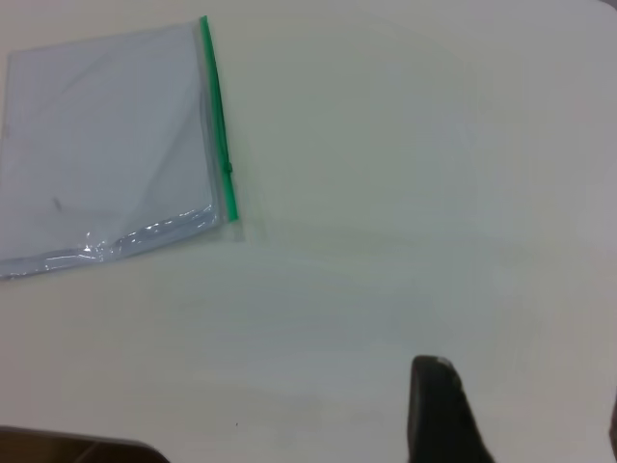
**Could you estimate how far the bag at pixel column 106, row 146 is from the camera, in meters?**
0.616 meters

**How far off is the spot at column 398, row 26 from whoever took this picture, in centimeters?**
67.8 centimeters

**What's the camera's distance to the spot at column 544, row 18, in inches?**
26.2 inches

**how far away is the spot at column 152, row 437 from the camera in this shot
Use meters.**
0.459 meters

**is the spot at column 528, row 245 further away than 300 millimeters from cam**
yep

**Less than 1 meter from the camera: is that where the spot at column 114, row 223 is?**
yep

